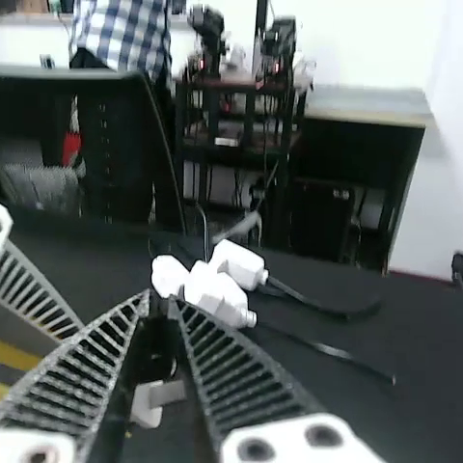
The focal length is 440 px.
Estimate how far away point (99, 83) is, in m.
0.551
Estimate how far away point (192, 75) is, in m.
1.147
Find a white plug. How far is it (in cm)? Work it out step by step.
Location: (231, 259)
Endpoints: (214, 248), (266, 281)
Span in pixels = sqrt((266 - 214)**2 + (281 - 248)**2) = 62 px
Real span ~ 6.1 cm
Depth = focal length * real span / span in pixels = 440 * 6.1 / 62 = 43.3 cm
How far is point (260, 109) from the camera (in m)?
1.181
